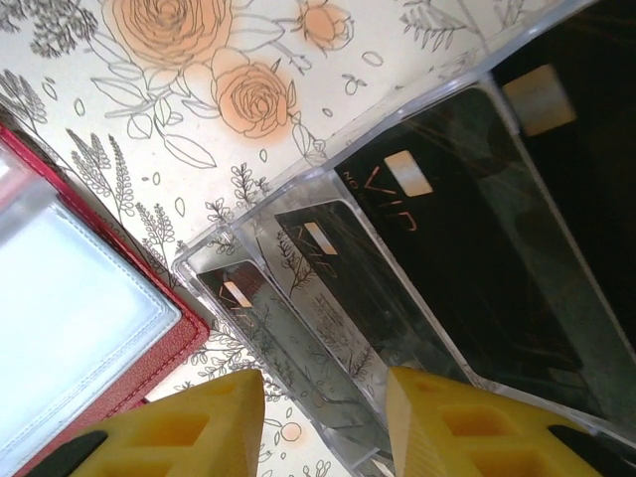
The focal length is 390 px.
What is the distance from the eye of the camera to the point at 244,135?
0.480 feet

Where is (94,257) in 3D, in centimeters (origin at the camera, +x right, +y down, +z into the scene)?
(-8.2, 0.7, 14.0)

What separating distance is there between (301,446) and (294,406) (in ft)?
0.07

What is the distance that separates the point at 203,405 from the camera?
73mm

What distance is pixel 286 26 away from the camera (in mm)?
143

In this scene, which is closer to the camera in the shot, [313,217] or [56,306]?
[313,217]

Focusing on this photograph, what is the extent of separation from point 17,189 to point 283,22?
0.11m

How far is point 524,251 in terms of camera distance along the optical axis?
3.03 inches

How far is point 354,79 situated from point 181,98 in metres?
0.07

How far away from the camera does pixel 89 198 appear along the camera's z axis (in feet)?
0.46

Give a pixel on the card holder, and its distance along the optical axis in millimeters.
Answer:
[70, 318], 143 millimeters

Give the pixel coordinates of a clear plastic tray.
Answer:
[190, 260]

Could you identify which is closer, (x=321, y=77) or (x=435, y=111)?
(x=435, y=111)

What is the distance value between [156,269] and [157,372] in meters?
0.04

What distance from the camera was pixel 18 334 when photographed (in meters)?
0.14

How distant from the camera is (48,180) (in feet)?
0.44

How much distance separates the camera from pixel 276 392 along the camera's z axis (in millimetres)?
165

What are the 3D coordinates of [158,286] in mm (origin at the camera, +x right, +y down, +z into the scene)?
(-61, 18, 145)

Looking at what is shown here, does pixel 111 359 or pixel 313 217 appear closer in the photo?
pixel 313 217
